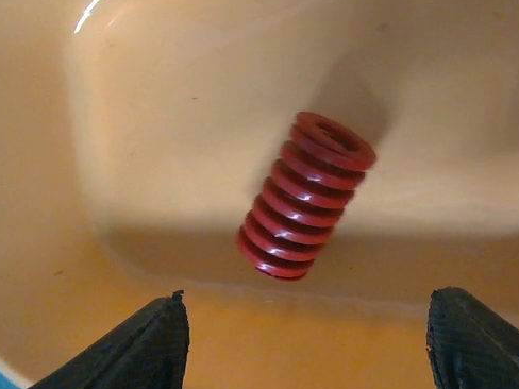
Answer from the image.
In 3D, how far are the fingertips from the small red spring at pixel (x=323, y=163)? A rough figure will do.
48 mm in a straight line.
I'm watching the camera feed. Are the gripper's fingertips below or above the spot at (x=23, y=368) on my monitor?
The gripper's fingertips appear above the spot at (x=23, y=368) in the image.
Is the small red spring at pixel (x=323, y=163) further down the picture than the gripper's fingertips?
No.
